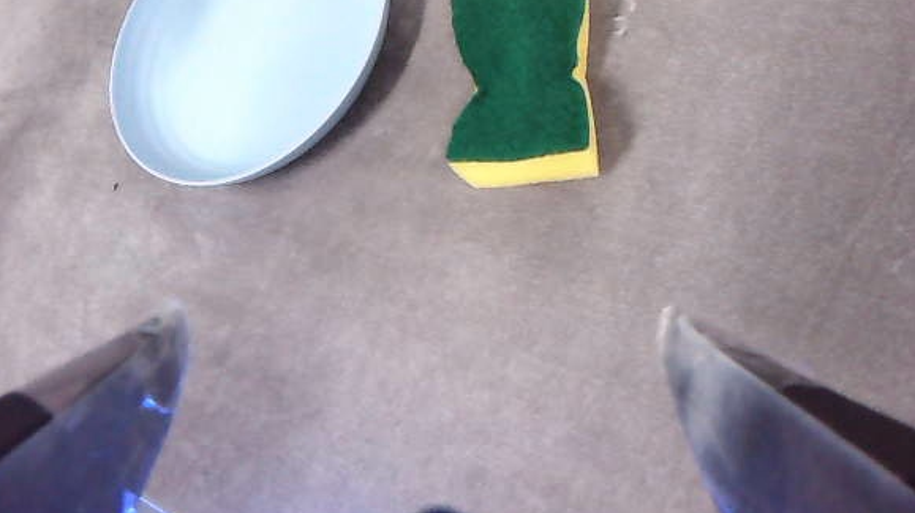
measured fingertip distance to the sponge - 191 millimetres
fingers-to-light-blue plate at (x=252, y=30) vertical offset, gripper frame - 4 millimetres up
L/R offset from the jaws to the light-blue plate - 109 millimetres left
